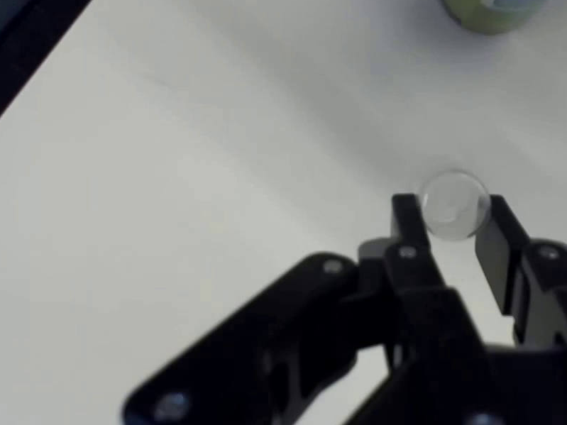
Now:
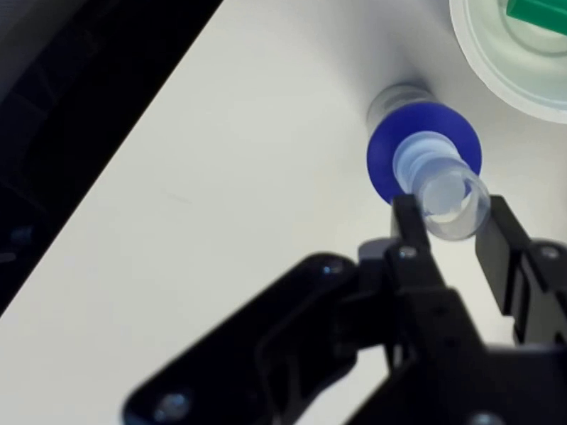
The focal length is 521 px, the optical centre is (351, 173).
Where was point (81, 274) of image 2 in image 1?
[21, 185]
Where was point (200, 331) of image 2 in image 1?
[174, 282]
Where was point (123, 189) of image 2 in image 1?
[90, 66]
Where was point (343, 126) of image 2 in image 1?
out of view
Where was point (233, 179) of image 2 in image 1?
[240, 61]
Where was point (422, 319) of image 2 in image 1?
on the gripper
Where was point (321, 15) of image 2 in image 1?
out of view
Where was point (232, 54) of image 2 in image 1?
out of view
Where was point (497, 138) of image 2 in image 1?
out of view
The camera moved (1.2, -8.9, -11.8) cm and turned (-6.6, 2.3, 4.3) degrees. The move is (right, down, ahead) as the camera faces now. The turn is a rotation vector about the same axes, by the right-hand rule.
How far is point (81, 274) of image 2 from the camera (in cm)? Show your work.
Match in image 1: (21, 185)
Lens distortion: small
Without the rotation = (21, 185) rotated by (6.6, -2.3, -4.3) degrees = (-10, 151)
Disparity in y = 151 - 274 = -123 px
Pixels from centre = 151 - 173 = -22 px
Depth = (focal length * move down - pixels from centre * move ahead) / disparity = (521 * (-8.9) - (-22) * (-11.8)) / (-123) = (-4636.9 - 259.6) / (-123) = -4896.5 / (-123) = 39.8 cm
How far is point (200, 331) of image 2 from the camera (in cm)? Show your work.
Match in image 1: (174, 282)
Lens distortion: small
Without the rotation = (174, 282) rotated by (6.6, -2.3, -4.3) degrees = (160, 235)
Disparity in y = 235 - 331 = -96 px
Pixels from centre = 235 - 173 = 62 px
Depth = (focal length * move down - pixels from centre * move ahead) / disparity = (521 * (-8.9) - 62 * (-11.8)) / (-96) = (-4636.9 - (-731.6)) / (-96) = -3905.3 / (-96) = 40.7 cm
